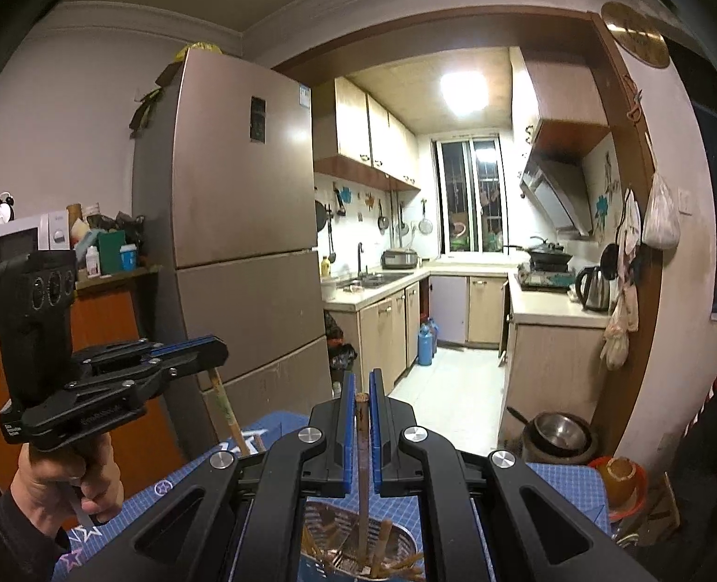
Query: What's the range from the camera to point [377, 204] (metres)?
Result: 2.94 metres.
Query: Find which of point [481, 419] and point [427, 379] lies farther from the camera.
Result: Point [427, 379].
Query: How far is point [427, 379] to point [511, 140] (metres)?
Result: 2.59 metres.
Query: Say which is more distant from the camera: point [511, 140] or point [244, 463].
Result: Point [511, 140].
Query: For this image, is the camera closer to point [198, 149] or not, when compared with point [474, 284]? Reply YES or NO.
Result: YES.
